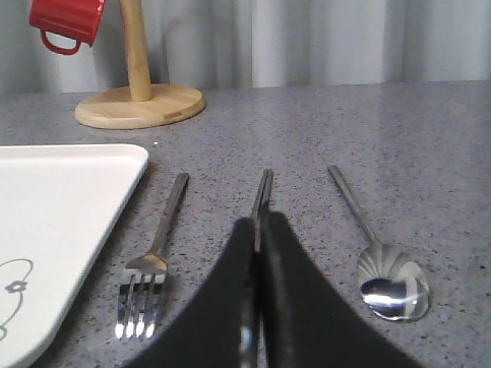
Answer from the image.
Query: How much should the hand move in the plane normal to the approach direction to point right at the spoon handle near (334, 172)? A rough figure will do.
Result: To line the gripper up with the spoon handle near (334, 172) in its own frame, it should move 0.06 meters right and 0.12 meters down.
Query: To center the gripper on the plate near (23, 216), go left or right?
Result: The side of the gripper that the plate is on is the left.
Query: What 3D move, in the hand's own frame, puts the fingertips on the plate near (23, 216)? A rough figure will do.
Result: The hand-frame displacement from the fingertips to the plate near (23, 216) is 0.17 meters left, 0.12 meters down and 0.21 meters forward.
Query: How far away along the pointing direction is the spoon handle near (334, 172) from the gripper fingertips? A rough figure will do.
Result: Along where the gripper points, the separation between its tips and the spoon handle near (334, 172) is 0.27 meters.
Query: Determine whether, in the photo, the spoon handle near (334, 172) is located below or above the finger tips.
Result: In the photo, the spoon handle near (334, 172) is above the finger tips.
